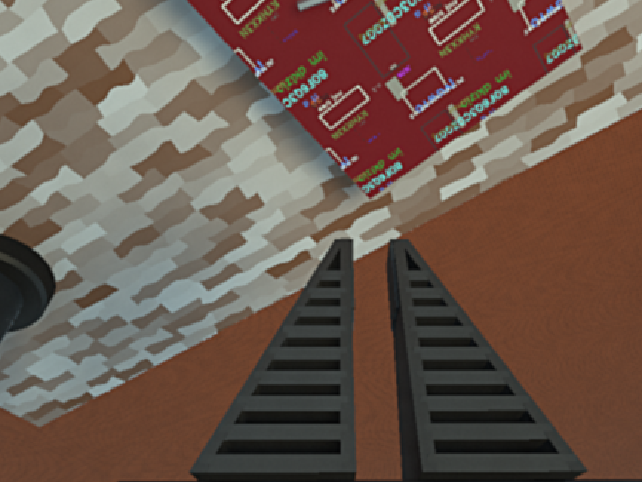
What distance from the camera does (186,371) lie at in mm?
1920

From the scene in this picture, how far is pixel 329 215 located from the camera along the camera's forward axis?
0.367m

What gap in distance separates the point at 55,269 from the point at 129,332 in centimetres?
8.6

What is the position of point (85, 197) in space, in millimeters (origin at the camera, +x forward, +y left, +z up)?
(340, 168, 32)

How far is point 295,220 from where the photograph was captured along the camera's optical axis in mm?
367

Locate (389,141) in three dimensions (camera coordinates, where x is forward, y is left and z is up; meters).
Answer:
(0.299, -0.045, 0.065)

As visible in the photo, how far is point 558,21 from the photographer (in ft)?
0.850

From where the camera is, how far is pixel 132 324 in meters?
0.421

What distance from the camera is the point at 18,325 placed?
0.383 meters

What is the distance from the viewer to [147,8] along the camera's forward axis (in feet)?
0.873

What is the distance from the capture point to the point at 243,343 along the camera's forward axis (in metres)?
1.850

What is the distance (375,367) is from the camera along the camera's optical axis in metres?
2.015

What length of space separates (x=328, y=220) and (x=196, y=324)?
0.519 feet

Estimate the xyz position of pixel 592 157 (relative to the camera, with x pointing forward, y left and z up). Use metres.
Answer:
(1.460, -0.885, 0.271)
